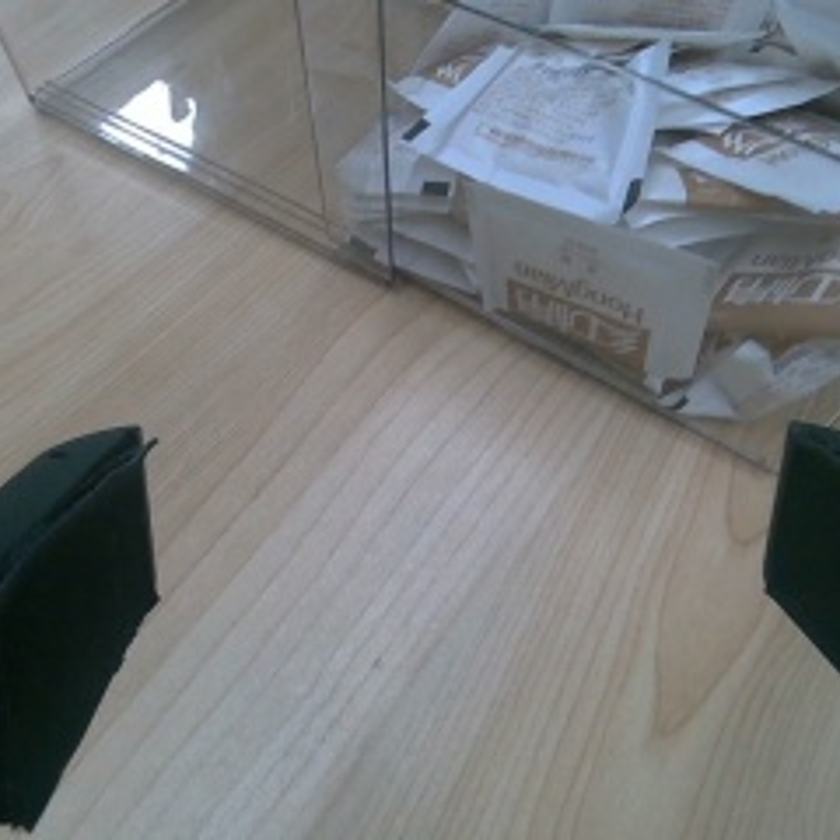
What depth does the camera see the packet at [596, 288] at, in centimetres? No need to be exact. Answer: 20
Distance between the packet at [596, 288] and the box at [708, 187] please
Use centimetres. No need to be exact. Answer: 4
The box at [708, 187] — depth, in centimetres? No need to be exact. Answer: 19
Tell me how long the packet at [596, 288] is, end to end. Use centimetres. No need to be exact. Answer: 6
